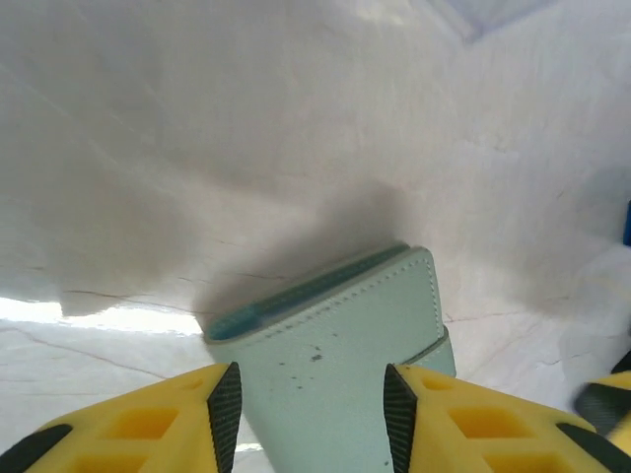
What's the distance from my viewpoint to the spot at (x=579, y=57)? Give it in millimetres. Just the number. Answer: 158
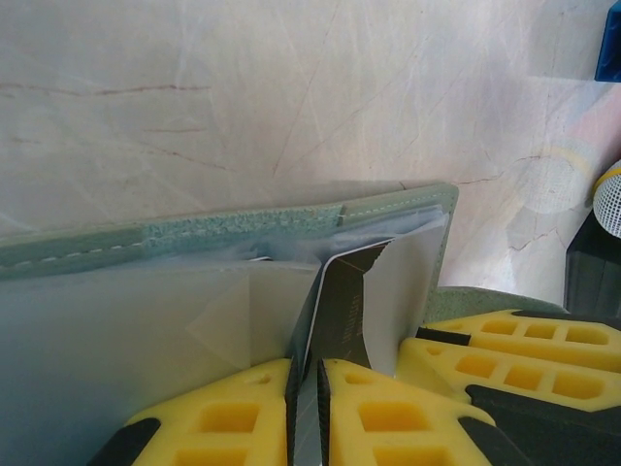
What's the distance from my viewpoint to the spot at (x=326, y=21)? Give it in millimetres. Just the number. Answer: 72
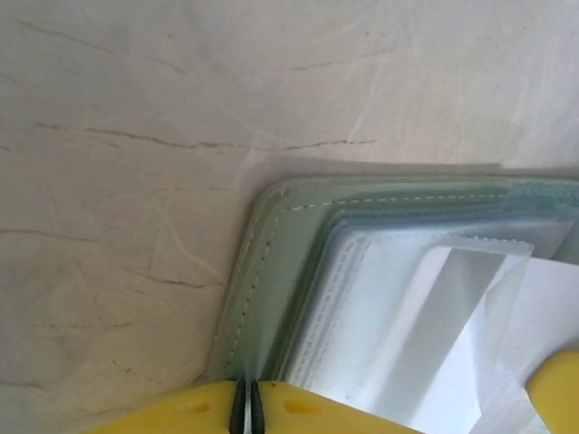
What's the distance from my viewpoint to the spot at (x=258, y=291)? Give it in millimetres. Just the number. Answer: 81
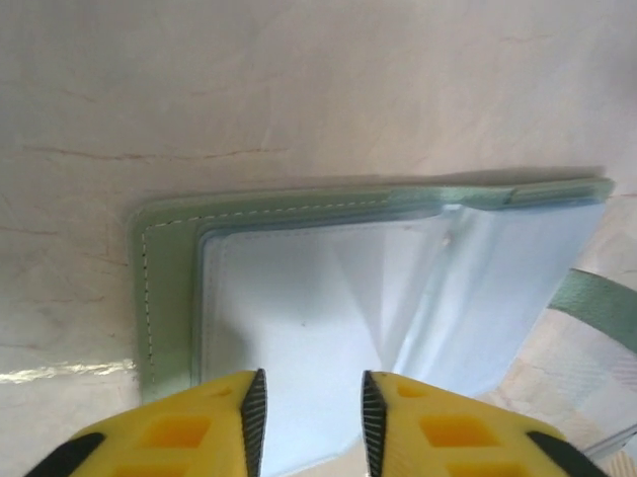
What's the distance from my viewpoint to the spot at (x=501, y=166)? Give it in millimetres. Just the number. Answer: 116
